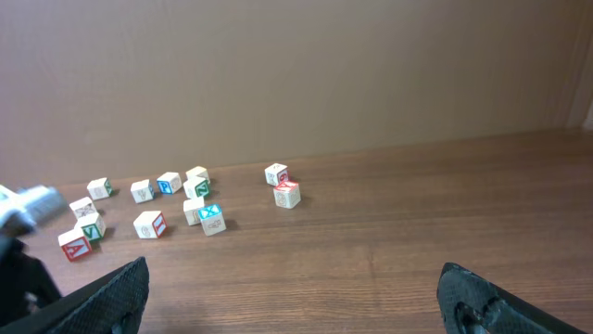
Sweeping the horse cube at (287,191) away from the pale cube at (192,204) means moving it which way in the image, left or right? Right
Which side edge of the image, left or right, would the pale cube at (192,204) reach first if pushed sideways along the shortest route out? Left
